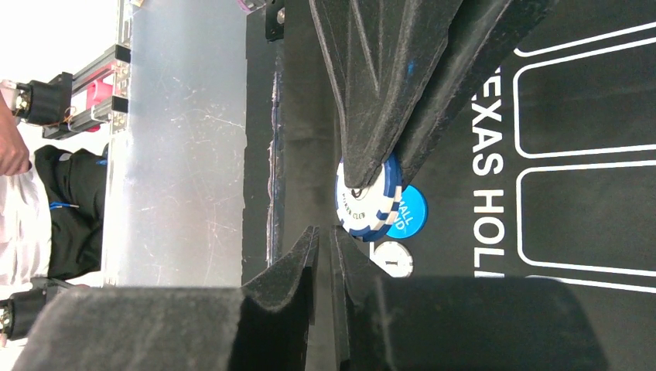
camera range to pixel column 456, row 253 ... 27.5 centimetres
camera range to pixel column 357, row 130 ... 11.9 centimetres
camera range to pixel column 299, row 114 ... 39.1 centimetres
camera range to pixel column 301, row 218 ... 38.0 centimetres
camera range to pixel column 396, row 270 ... 30.4 centimetres
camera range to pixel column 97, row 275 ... 81.3 centimetres
